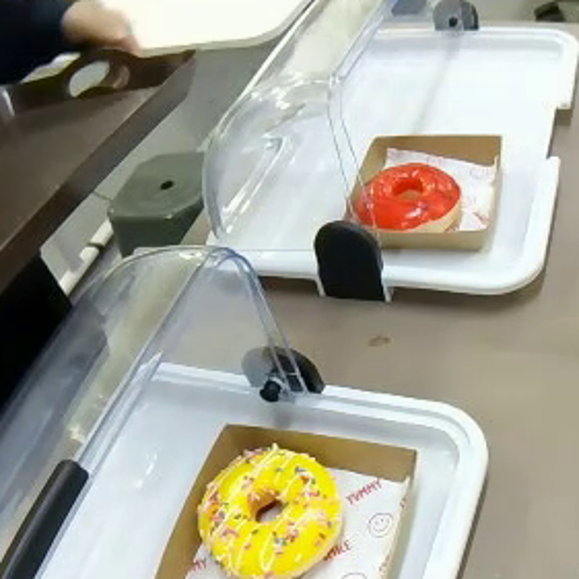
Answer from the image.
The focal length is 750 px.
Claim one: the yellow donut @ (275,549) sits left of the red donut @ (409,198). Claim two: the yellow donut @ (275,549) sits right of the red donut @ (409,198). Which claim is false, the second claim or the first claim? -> the second claim
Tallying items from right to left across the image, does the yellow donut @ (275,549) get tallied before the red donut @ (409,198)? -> no
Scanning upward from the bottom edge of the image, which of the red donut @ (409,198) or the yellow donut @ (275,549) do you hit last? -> the red donut
